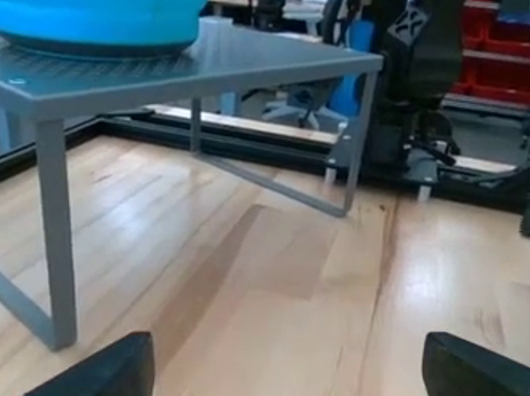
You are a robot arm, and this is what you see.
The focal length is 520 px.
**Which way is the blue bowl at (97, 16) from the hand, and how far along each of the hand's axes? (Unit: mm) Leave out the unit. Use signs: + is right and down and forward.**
[-96, -91, 234]

